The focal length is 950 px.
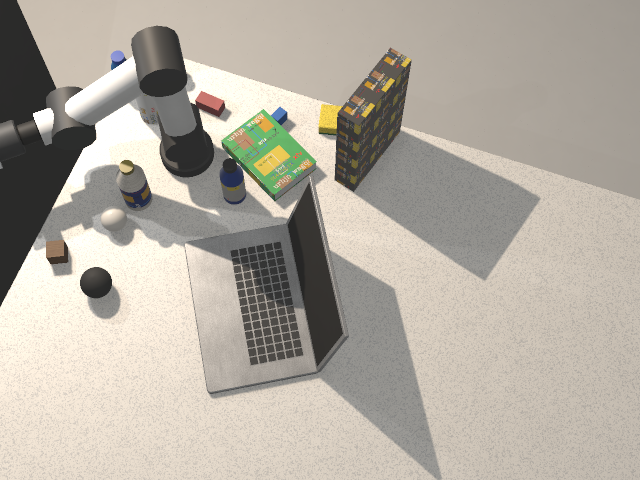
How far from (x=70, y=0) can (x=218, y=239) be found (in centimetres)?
165.0

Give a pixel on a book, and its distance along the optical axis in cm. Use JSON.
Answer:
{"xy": [269, 154], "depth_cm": 213.8}

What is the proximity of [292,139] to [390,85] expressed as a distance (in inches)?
12.92

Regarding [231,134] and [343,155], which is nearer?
[343,155]

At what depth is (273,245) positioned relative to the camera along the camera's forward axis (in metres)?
2.072

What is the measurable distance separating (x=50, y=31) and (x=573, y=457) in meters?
2.308

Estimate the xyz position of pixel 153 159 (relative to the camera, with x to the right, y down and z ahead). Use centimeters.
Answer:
(-38.1, -18.4, 217.0)

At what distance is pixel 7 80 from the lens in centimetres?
241.8

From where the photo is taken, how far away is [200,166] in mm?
2127

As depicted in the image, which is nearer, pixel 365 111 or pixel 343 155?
pixel 365 111

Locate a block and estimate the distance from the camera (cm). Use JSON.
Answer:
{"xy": [210, 104], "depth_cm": 219.5}

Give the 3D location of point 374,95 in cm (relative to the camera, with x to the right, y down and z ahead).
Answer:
(10.9, -29.0, 190.2)

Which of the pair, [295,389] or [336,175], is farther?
[336,175]

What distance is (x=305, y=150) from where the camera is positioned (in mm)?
2143

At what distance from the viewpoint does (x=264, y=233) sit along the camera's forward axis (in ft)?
6.835

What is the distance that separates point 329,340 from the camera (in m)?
1.863

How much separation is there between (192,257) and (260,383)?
320mm

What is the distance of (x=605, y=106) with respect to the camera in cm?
317.1

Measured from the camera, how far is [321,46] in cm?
326.2
